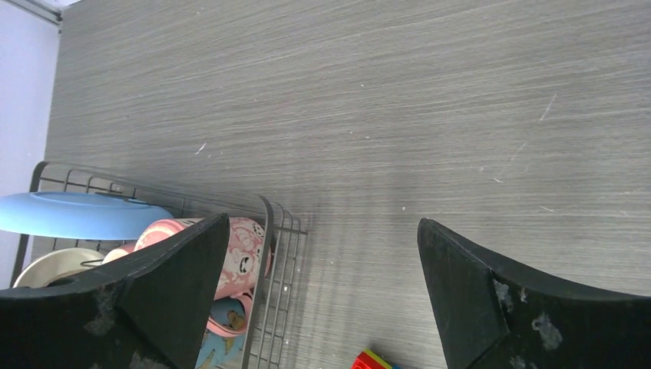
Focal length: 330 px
Operator: Would the hand remain short of the light blue plate near column 48, row 214 following a 13 cm forward move along its axis?
Robot: no
Operator: With respect to the gripper, is the light blue plate near column 48, row 214 located on the left or on the right? Answer in a sentence.
Robot: Horizontally, the light blue plate near column 48, row 214 is offset from the gripper to the left.
